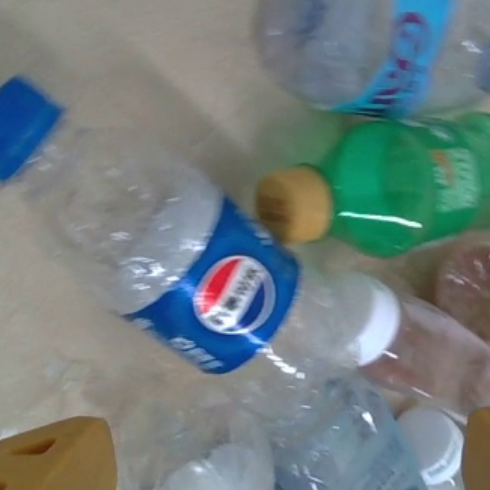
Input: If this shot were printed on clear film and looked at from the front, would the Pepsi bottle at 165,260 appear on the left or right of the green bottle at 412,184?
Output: left
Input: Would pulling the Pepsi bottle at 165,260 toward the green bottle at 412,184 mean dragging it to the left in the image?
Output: no
